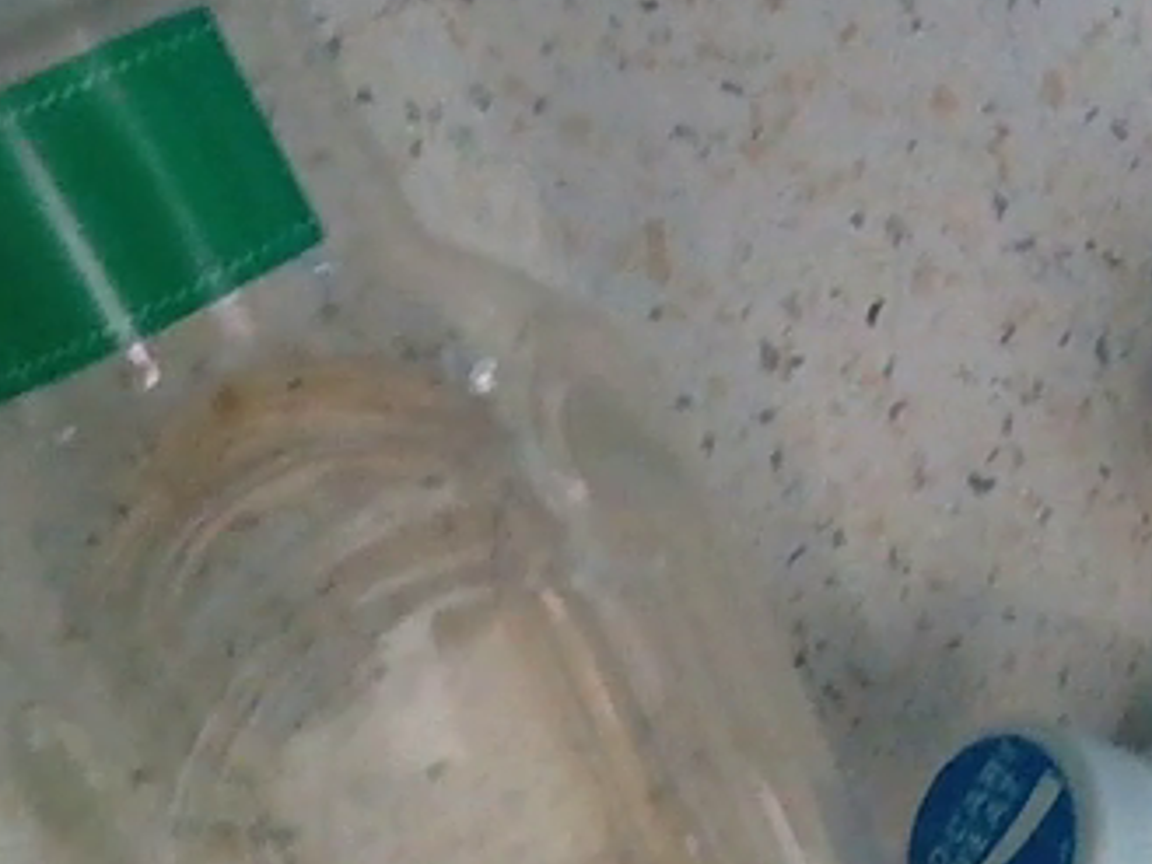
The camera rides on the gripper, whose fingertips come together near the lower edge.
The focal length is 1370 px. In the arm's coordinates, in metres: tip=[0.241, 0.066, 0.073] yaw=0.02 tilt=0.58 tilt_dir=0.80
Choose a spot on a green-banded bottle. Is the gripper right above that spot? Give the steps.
Green-banded bottle: pixel (299, 645)
Where the gripper would land: (401, 640)
Error right in the picture ≈ -0.011 m
Error up in the picture ≈ 0.000 m
Picture right, in the arm's axes = (cos(yaw), sin(yaw)) = (cos(0.02), sin(0.02)) = (1.000, 0.020)
Picture up, in the arm's axes = (-sin(yaw), cos(yaw)) = (-0.020, 1.000)
Move = error right × picture right + error up × picture up = -0.011 × (1.000, 0.020) + 0.000 × (-0.020, 1.000) = (-0.011, 0.000) m
Target = tip + move = (0.241, 0.066) + (-0.011, 0.000) = (0.230, 0.066) m
Length of the move = √((-0.011)² + 0.000²) = 0.011 m
Lined up (within 0.02 m)? 0.011 < 0.02, so yes
